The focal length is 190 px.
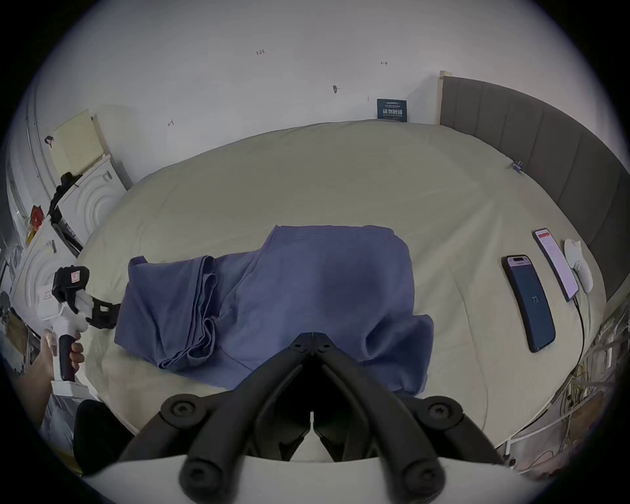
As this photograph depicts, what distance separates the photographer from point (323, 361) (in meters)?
0.074

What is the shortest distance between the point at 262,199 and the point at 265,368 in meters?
0.325

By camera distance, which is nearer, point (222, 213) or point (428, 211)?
point (428, 211)

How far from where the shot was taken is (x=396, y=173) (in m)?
0.347

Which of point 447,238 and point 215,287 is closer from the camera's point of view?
point 215,287

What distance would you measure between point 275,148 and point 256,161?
12.1cm

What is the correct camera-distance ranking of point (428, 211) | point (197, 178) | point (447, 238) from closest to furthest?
point (447, 238) → point (428, 211) → point (197, 178)

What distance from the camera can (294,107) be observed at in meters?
0.783

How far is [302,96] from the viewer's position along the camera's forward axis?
738mm

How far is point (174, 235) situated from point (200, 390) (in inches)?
12.32

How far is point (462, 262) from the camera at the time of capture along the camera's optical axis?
0.195 m

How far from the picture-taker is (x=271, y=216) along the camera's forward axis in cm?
30.2

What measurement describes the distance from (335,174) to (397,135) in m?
0.387

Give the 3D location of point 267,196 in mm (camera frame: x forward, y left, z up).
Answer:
(347, 94, 110)

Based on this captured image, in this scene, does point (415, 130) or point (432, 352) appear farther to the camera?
point (415, 130)

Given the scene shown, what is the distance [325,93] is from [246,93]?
16.26 inches

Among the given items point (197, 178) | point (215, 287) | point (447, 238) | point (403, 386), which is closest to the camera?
point (403, 386)

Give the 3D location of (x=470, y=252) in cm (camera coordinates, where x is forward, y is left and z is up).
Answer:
(20.1, -21.7, -0.1)

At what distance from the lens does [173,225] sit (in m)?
0.347

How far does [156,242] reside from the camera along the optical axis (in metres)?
0.318

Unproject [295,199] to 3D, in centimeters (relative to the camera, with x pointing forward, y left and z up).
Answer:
(32.3, 3.5, 9.4)

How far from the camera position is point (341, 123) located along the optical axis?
28.99 inches

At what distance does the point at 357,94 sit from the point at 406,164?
28.25 inches
